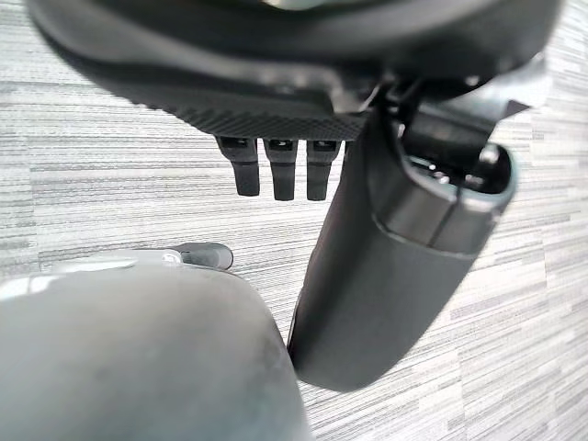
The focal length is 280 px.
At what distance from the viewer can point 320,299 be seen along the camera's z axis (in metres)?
0.083

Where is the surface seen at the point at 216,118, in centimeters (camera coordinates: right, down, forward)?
(-2.2, -2.7, 6.6)

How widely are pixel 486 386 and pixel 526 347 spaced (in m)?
0.260

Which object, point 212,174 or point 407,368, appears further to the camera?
point 407,368

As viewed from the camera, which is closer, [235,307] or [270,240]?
[235,307]

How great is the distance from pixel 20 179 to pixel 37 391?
1.962ft

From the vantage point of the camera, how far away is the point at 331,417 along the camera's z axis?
2.244 ft

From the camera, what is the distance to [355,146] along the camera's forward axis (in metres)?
0.066

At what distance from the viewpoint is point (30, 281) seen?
0.429 feet

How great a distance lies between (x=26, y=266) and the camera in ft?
1.588

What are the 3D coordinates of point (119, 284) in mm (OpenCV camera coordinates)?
(-85, 24, 127)

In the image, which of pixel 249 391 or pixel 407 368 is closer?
pixel 249 391

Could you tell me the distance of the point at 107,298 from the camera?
0.118m

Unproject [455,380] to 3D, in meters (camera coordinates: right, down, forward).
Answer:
(0.455, 0.461, 0.859)

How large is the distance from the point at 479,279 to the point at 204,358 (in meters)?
1.011

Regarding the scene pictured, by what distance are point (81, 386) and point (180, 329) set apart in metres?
0.031

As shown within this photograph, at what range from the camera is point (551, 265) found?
1.109m

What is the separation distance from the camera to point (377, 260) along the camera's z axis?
0.219ft

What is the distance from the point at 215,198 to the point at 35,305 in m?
0.496

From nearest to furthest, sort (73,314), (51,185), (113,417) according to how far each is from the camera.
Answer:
(113,417) → (73,314) → (51,185)

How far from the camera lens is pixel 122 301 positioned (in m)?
0.115

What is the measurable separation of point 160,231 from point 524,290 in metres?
1.205

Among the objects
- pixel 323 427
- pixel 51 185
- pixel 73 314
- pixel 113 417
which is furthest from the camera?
pixel 323 427
